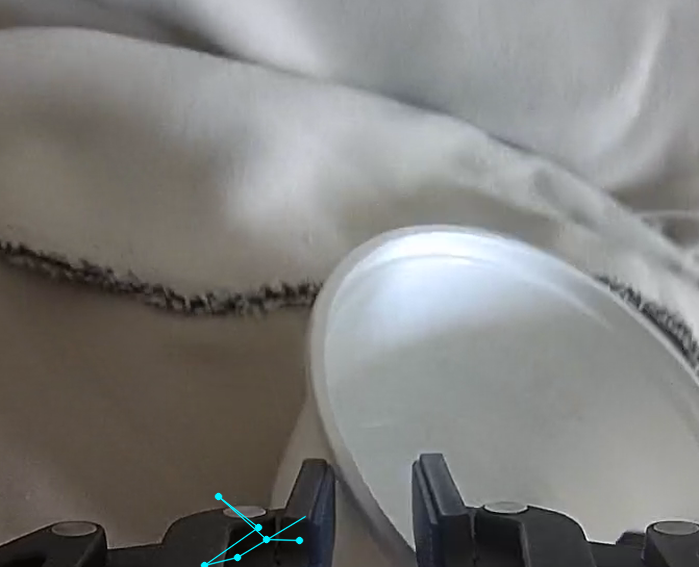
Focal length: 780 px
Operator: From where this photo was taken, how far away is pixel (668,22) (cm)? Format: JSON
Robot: {"estimate_cm": 32.8}
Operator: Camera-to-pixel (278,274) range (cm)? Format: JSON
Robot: {"estimate_cm": 29.1}
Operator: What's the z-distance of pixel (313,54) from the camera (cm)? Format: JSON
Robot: {"estimate_cm": 34.2}
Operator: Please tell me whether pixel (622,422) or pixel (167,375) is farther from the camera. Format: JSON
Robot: {"estimate": "pixel (167,375)"}
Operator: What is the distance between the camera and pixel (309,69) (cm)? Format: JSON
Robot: {"estimate_cm": 34.4}
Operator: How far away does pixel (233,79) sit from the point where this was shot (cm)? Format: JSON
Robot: {"estimate_cm": 30.8}
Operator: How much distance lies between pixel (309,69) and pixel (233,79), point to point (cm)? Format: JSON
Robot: {"estimate_cm": 4.8}
